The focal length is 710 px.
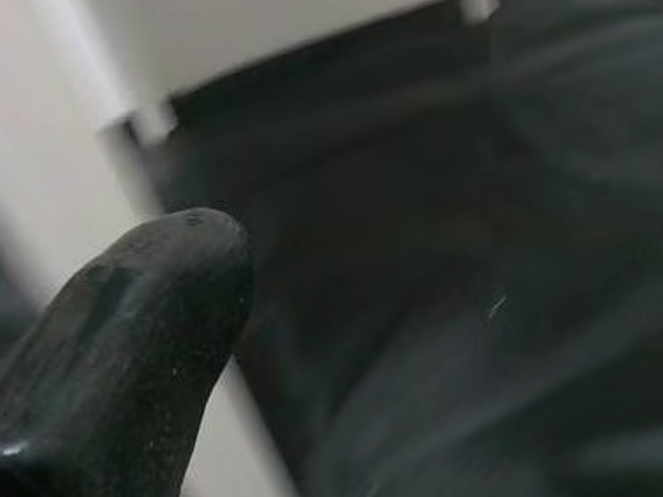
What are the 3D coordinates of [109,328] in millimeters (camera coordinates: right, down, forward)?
(-21, 7, 69)

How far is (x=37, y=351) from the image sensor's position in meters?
0.067

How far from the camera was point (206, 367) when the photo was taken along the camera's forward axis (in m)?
0.085

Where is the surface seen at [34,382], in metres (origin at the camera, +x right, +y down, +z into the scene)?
(-0.025, 0.011, 0.064)

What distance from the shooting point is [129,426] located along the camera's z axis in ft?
0.222

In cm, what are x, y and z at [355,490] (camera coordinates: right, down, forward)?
(1.0, 9.9, 29.5)

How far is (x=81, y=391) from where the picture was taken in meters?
0.064

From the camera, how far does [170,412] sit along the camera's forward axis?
0.244 ft

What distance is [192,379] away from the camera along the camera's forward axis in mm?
80

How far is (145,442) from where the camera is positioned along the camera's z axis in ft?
0.232

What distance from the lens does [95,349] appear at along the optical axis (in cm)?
6.7

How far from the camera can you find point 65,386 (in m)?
0.064
